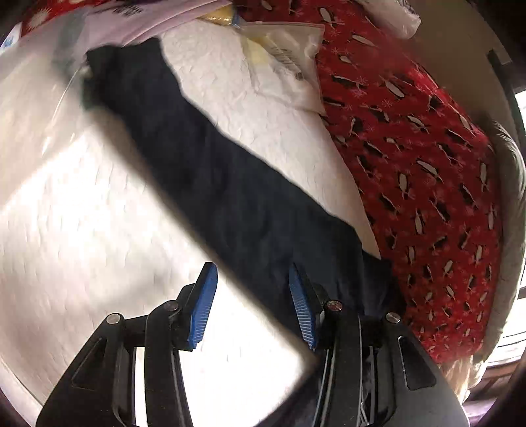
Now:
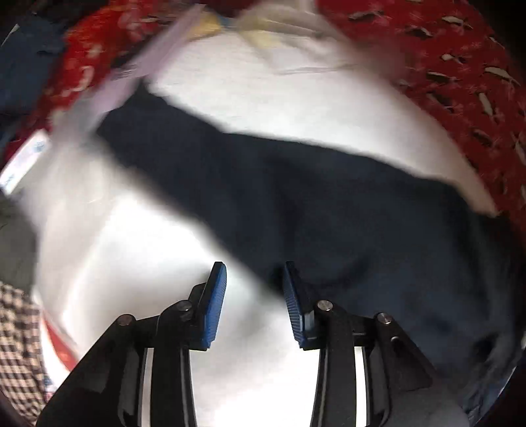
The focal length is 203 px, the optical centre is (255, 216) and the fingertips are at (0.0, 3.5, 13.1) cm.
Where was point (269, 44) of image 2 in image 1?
[260, 61]
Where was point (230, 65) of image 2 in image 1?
[221, 62]
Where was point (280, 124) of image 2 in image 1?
[245, 135]
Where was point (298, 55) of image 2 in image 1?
[276, 83]
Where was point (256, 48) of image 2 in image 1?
[248, 59]
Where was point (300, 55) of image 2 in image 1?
[278, 84]
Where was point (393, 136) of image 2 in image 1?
[318, 177]
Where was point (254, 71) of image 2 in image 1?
[238, 78]
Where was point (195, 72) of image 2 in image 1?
[190, 50]
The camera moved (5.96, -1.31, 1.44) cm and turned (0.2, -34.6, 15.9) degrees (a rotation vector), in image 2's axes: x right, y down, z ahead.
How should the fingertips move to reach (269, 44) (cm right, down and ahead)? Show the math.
Same point in image 1: (260, 61)
Lens distortion: too large to triangulate
Depth ≈ 19.1 cm
Right of the camera ≈ 1.9 cm
Down from the camera ≈ -22.5 cm
From the fingertips = (right, down, depth) − fingertips = (1.9, -22.5, 19.1) − (0.0, 3.5, 13.1) = (1.9, -26.0, 6.0) cm
Would closing now pinch that exact spot? no
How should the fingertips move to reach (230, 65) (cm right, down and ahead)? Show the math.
Same point in image 1: (221, 62)
Lens distortion: too large to triangulate
Depth ≈ 19.3 cm
Right of the camera ≈ -3.0 cm
Down from the camera ≈ -18.3 cm
From the fingertips = (right, down, depth) − fingertips = (-3.0, -18.3, 19.3) − (0.0, 3.5, 13.1) = (-3.0, -21.8, 6.2) cm
Would closing now pinch that exact spot? no
